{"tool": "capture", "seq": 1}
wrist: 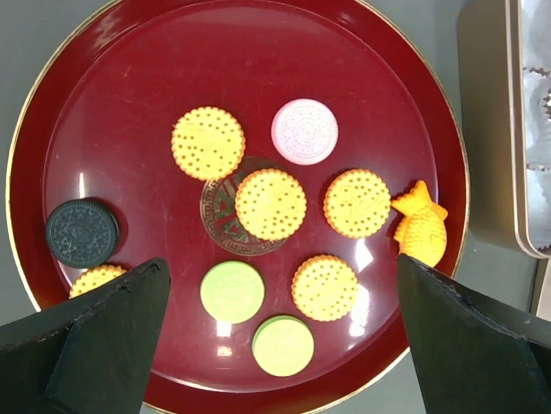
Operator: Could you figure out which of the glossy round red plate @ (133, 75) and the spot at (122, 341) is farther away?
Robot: Looks like the glossy round red plate @ (133, 75).
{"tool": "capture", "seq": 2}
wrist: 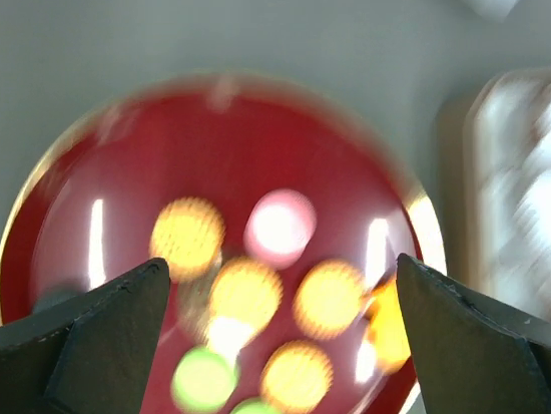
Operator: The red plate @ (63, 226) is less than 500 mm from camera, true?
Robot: Yep.
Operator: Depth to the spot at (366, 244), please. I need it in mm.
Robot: 288 mm or so.
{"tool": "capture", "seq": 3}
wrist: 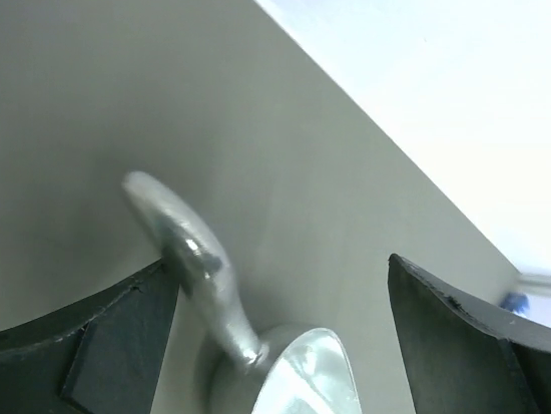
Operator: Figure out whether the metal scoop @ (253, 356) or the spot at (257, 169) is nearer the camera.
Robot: Pretty sure it's the metal scoop @ (253, 356).
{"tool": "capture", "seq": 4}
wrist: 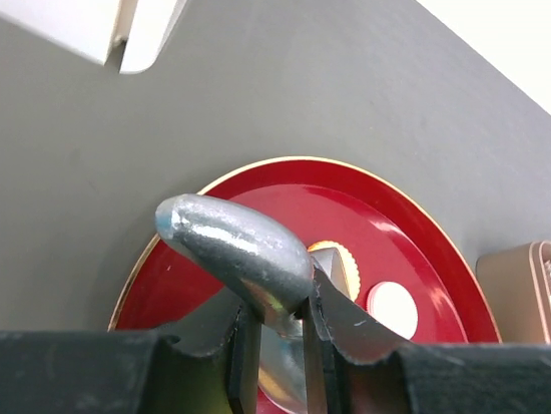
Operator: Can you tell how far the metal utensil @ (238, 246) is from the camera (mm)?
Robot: 85 mm.
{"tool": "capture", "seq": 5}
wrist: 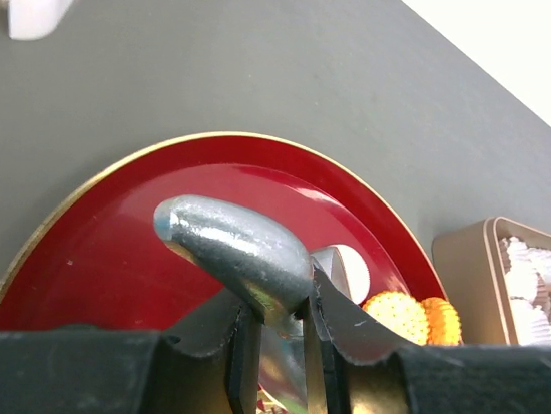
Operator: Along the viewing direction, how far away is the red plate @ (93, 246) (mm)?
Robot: I'd estimate 203 mm.
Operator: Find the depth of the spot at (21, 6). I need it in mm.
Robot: I'd say 207 mm.
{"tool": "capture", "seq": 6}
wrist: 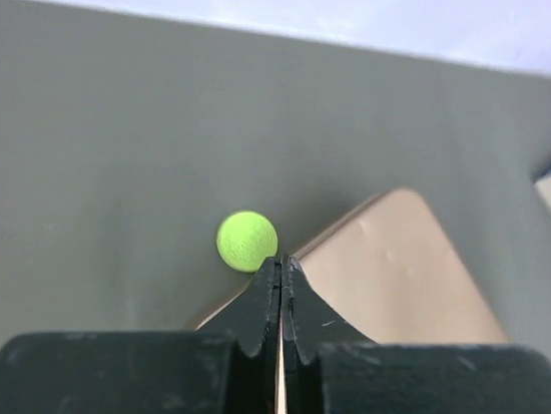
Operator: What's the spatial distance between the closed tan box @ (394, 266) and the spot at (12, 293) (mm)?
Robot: Close to 231 mm.
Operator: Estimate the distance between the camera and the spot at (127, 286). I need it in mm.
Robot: The camera is 253 mm from the spot at (127, 286).
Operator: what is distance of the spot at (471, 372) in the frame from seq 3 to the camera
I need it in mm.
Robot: Its depth is about 82 mm.
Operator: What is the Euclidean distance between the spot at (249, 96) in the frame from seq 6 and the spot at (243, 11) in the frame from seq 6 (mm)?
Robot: About 71 mm, straight-line.
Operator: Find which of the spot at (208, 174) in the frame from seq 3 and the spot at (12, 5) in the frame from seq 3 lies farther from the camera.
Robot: The spot at (208, 174) in the frame from seq 3 is more distant.
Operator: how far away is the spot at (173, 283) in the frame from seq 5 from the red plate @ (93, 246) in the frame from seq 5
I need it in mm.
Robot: Looks like 47 mm.
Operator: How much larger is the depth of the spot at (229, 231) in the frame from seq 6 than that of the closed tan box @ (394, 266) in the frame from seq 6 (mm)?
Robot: Approximately 40 mm.
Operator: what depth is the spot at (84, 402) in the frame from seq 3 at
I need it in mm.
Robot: About 81 mm from the camera.
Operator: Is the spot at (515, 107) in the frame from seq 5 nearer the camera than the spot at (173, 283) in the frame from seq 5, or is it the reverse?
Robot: Looks like the spot at (173, 283) in the frame from seq 5.
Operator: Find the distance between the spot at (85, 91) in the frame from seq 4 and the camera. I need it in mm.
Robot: Close to 243 mm.
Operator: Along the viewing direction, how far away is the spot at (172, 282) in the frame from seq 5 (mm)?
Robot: I'd say 219 mm.
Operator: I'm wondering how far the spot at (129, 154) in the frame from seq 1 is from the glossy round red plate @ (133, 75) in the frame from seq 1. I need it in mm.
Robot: approx 53 mm
